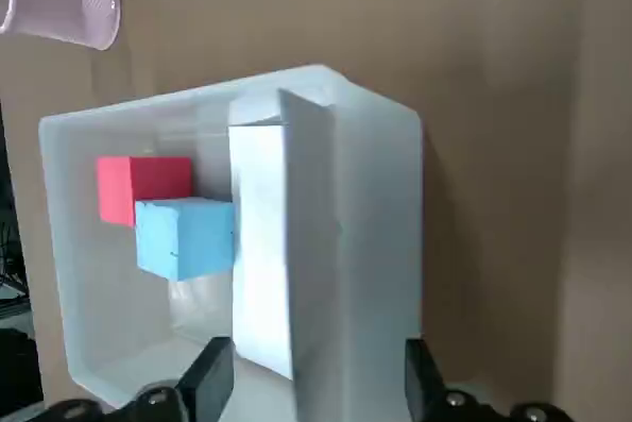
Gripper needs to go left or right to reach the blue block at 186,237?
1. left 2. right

1. left

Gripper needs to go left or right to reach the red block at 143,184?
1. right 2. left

2. left

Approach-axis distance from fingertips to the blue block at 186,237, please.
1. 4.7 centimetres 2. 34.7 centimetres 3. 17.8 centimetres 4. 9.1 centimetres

3. 17.8 centimetres

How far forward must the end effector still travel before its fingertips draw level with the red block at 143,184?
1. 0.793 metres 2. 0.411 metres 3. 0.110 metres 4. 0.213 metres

4. 0.213 metres

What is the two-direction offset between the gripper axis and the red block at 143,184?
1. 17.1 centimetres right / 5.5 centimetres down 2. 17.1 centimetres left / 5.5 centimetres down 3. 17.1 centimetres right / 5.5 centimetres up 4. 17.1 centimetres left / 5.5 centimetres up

4. 17.1 centimetres left / 5.5 centimetres up

